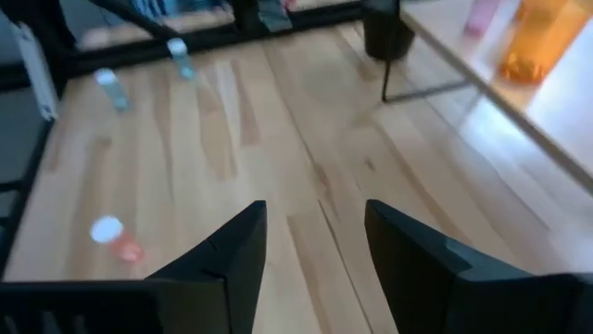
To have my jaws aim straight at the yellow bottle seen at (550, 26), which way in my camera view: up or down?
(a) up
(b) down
(a) up
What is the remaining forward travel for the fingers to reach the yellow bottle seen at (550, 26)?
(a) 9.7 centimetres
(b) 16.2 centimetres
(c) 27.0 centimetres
(b) 16.2 centimetres
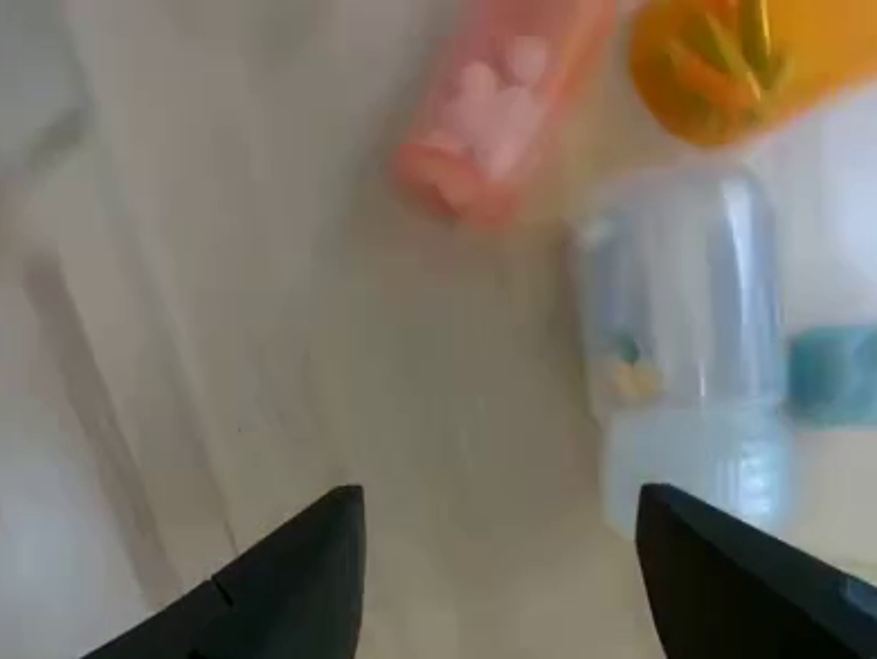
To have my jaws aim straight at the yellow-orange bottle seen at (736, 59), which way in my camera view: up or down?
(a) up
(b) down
(a) up
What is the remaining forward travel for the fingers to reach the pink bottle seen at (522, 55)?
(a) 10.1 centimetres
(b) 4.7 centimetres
(b) 4.7 centimetres
